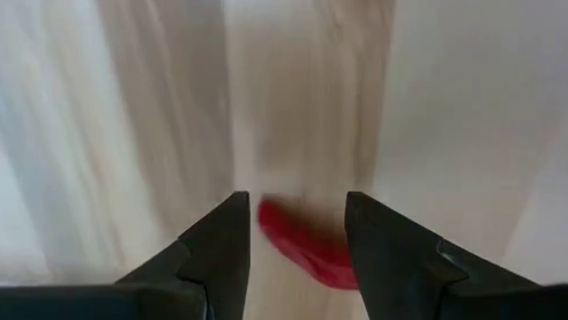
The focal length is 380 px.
Tell me: the surface at (557, 36) or the surface at (306, 242), which is nearer the camera?
the surface at (557, 36)

Is distance camera to the surface at (237, 140) smaller than 0.06 m? (yes/no)
no

Based on this photo, what's the distance between the surface at (291, 194) and the surface at (237, 140)?
approximately 0.025 m

I need the actual distance from the surface at (79, 170) to the surface at (274, 148), not the on-screen one.
approximately 0.073 m

How far does the camera sit from the surface at (291, 194)?
approximately 0.123 m

How far away from the viewer does the surface at (103, 168) sit?
approximately 0.129 m

how far away is the surface at (274, 148) from the camera in this shot
approximately 0.116 m

The surface at (79, 170) — depth?
approximately 0.131 m

